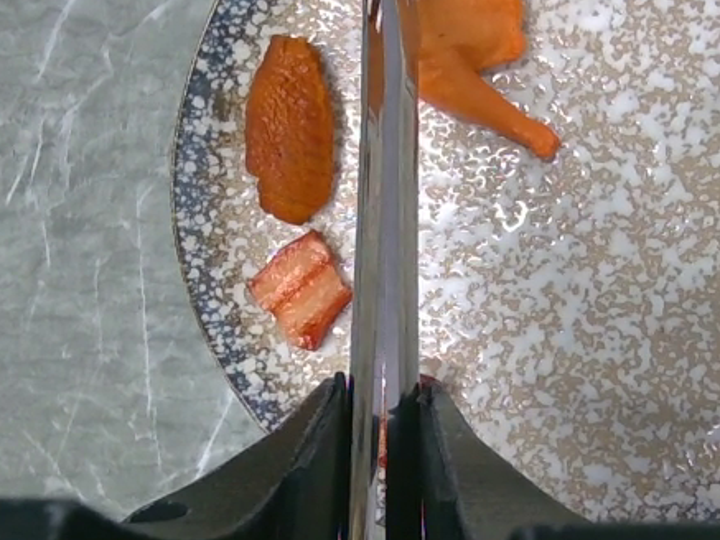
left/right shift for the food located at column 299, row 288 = Left by 3.7 cm.
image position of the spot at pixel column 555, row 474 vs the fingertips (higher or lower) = Lower.
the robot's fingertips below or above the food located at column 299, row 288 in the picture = Below.
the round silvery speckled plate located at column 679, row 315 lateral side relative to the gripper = Right.
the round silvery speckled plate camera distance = 22.7 cm.
